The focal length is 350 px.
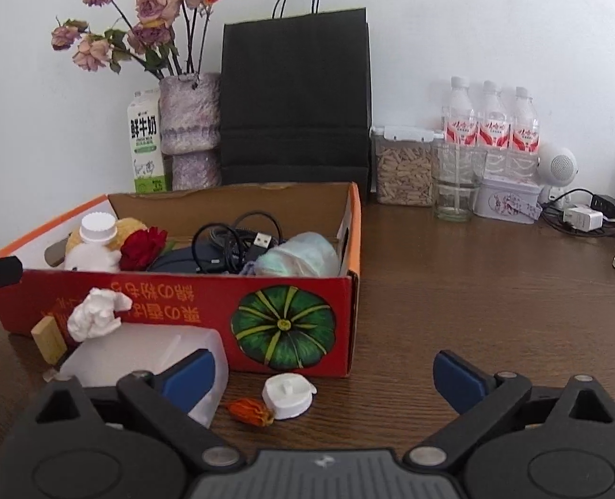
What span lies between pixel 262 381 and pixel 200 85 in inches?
21.26

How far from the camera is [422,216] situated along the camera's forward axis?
51.0cm

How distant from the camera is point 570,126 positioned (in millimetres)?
514

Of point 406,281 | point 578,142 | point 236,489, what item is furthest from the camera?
point 578,142

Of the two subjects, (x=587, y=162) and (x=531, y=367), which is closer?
(x=531, y=367)

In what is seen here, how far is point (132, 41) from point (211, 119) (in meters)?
0.260

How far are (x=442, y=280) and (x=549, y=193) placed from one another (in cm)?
40.5

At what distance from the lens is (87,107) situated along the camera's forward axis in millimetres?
745

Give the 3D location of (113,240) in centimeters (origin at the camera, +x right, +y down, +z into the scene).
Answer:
(-19.6, -1.1, 31.9)

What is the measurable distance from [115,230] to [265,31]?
0.415m

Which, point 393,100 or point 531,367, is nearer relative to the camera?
point 531,367

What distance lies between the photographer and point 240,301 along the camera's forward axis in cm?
18.7

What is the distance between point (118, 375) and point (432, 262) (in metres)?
0.311

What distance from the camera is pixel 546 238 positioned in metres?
0.417

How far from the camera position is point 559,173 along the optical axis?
50.0cm

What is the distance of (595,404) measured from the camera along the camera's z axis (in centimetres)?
6.0

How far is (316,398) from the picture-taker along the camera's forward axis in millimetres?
192

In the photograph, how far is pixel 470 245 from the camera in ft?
1.320

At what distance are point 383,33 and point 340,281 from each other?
22.43 inches

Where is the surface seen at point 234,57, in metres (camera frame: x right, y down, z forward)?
(-0.127, -0.330, 0.533)

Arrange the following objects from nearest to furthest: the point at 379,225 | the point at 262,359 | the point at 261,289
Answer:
the point at 261,289 → the point at 262,359 → the point at 379,225

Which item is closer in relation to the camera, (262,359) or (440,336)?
(262,359)

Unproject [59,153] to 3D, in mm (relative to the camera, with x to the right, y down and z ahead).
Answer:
(-724, -291, 817)
